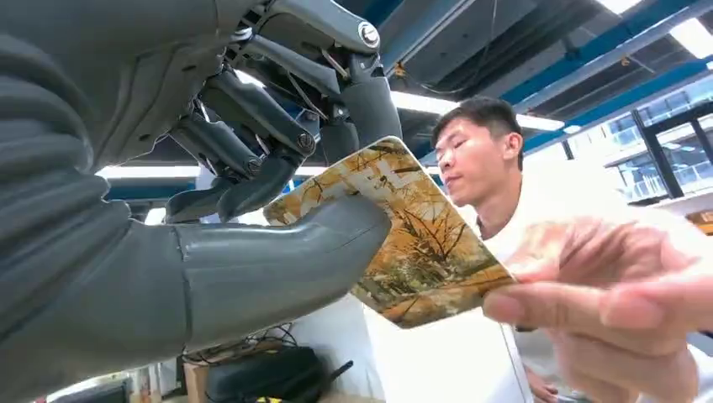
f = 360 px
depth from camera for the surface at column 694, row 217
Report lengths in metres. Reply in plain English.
The surface at column 694, row 217 has a depth from the camera of 1.97 metres.
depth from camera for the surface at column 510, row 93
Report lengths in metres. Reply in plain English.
The surface at column 510, row 93 has a depth from the camera of 3.74 metres.
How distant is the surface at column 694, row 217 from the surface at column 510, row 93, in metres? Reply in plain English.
Measured point to point, the surface at column 510, row 93 and the surface at column 694, row 217 are 2.18 metres apart.
